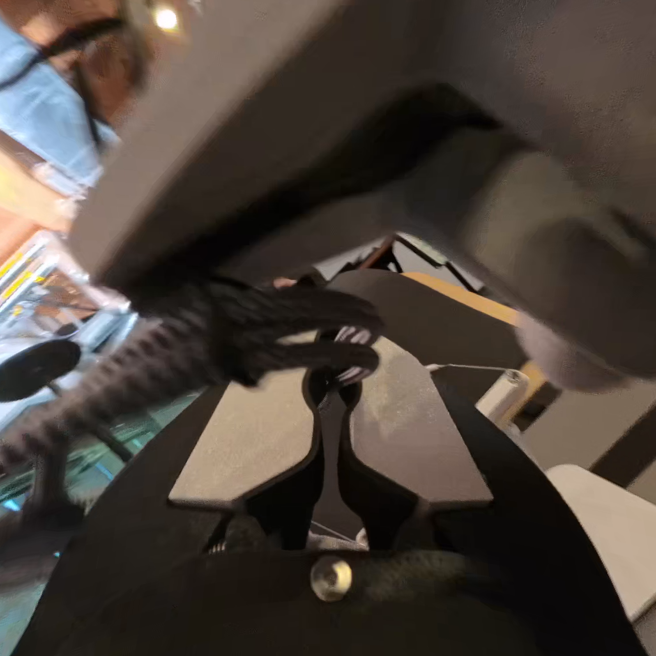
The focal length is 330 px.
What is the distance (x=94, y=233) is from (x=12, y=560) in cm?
12.6

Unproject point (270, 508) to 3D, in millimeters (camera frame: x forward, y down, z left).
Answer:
(64, 36, 11)

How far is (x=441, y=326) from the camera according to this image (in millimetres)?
375

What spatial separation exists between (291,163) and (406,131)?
16mm

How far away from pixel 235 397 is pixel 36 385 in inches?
80.73

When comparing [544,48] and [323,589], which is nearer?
[544,48]

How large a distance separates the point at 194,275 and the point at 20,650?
0.187ft

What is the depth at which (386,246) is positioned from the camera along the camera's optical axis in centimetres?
161.3

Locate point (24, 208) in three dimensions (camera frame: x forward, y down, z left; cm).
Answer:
(208.2, -70.0, 182.1)

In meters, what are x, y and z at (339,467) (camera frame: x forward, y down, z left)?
(0.077, 0.034, -0.003)

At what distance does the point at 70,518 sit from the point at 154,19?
3.169m

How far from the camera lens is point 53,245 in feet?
8.118

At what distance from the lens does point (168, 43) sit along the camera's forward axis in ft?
8.842

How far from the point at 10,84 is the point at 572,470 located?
2.100 metres

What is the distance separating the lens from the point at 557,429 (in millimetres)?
455

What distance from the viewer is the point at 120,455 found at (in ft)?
5.045

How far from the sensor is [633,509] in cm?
29.3

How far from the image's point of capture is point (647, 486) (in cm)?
30.4

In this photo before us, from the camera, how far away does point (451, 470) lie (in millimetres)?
66
